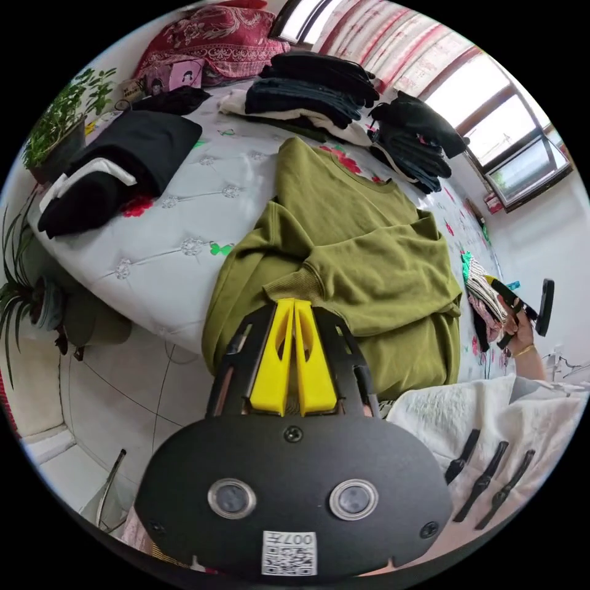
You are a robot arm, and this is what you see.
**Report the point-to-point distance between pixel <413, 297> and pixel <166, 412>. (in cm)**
Approximately 148.6 centimetres.

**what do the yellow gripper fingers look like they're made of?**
They look like they're made of plastic.

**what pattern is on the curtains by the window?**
red and white stripes

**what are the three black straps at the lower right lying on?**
They're lying on a white cloth.

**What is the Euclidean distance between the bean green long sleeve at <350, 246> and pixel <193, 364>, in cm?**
About 117.1 centimetres, straight-line.

